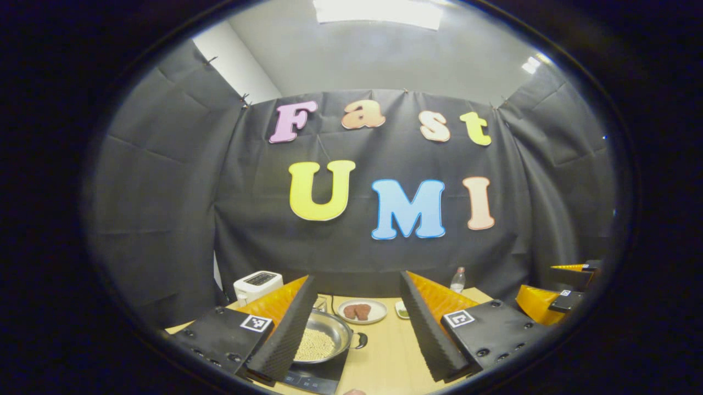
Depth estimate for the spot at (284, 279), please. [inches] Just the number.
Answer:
33.1
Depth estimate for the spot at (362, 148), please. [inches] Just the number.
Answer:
37.4
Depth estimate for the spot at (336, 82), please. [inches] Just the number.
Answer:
92.9
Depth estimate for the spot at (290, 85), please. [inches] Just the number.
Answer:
94.7
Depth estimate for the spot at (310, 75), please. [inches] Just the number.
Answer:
86.2
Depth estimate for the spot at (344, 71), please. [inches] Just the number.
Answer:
83.0
